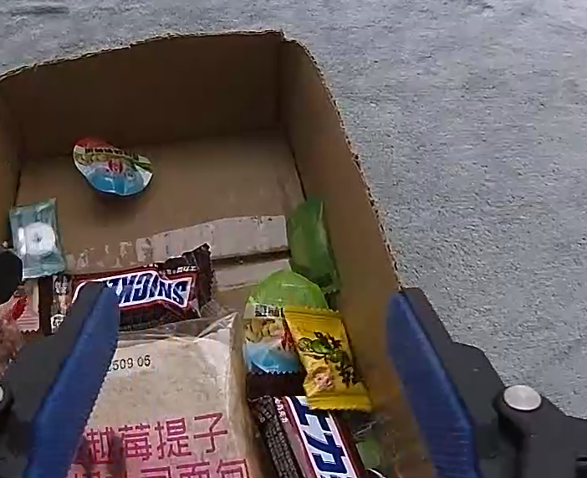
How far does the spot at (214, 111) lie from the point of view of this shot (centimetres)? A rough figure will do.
26 centimetres
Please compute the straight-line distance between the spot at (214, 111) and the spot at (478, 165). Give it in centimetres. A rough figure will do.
15 centimetres
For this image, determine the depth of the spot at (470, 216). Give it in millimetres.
262 millimetres
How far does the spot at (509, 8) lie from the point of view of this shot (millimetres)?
358 millimetres
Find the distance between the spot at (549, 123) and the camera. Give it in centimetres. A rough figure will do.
30 centimetres
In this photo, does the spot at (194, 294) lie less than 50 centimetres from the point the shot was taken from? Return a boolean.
True
